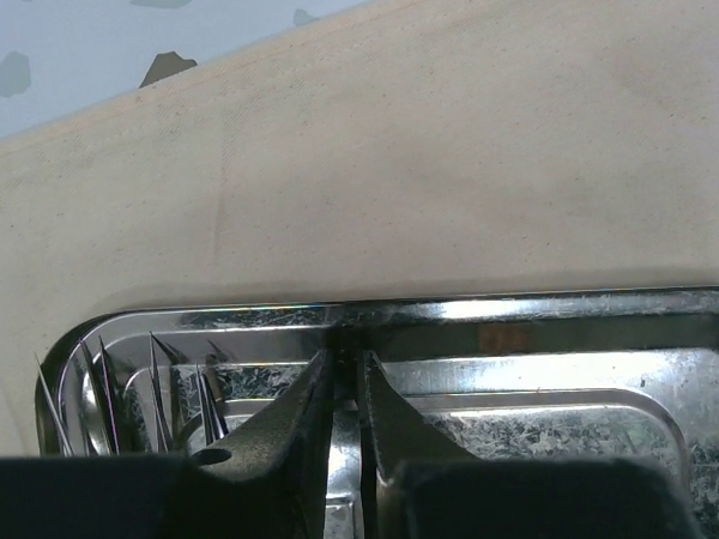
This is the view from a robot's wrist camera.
Of the spot at (28,349) and the spot at (680,128), the one nearer the lens is the spot at (680,128).
As the crow flies, the spot at (402,286) to the steel tray located at (557,385) is 6 cm.
Seen from the camera, the steel tray located at (557,385) lies at a depth of 15 cm.
Relative to the camera, the spot at (235,307) sits at a depth of 15 cm.
The camera's distance to the spot at (402,286) comes out to 15 cm.
The camera is separated from the spot at (604,123) by 14 cm.
